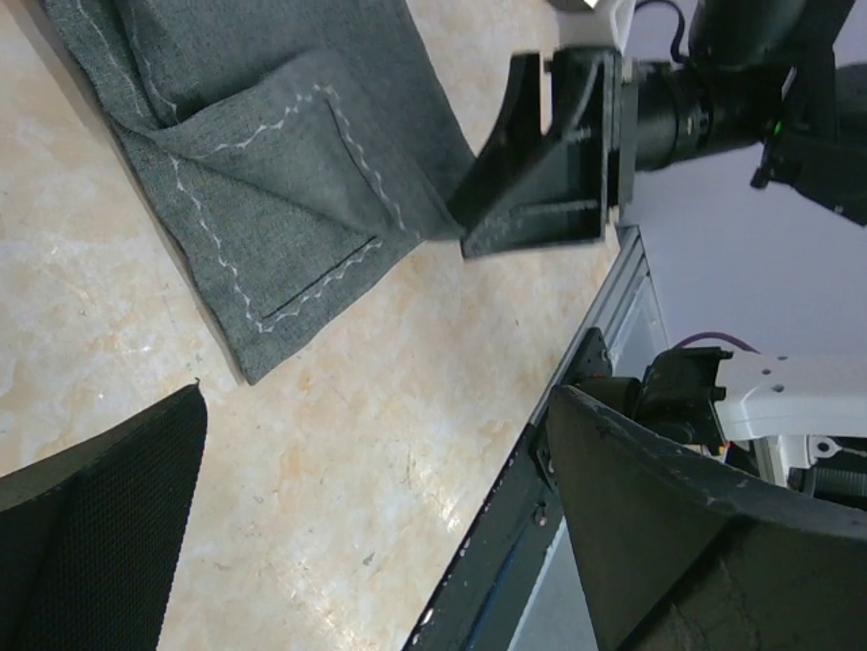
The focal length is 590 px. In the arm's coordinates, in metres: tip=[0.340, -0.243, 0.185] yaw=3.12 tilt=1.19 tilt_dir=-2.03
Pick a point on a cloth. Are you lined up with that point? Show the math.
Cloth: at (272, 98)
Spot straight below the gripper: (107, 399)
Offset right in the image: about 0.057 m
Offset up in the image: about 0.151 m
Image right, in the arm's axes = (cos(yaw), sin(yaw)) = (cos(3.12), sin(3.12)) = (-1.000, 0.022)
Image up, in the arm's axes = (-sin(yaw), cos(yaw)) = (-0.022, -1.000)
Move = offset right * image right + offset up * image up = 0.057 * (-1.000, 0.022) + 0.151 * (-0.022, -1.000) = (-0.060, -0.150) m
Goal = tip + move = (0.340, -0.243) + (-0.060, -0.150) = (0.280, -0.393) m
Distance to move = sqrt((-0.060)^2 + (-0.150)^2) = 0.162 m
Lined up (within 0.02 m)? 0.162 >= 0.02, so no
